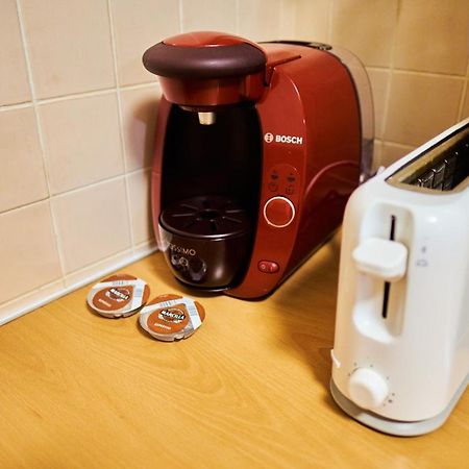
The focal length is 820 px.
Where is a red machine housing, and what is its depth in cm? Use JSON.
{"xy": [284, 151], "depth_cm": 81.1}
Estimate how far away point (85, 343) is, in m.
0.814
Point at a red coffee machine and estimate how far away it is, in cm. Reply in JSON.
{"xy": [253, 155], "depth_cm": 87.3}
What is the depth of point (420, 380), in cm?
67.6
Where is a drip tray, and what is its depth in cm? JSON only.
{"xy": [206, 217], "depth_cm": 88.1}
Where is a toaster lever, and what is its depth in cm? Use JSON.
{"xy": [381, 258], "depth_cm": 63.2}
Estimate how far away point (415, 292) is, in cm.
64.9
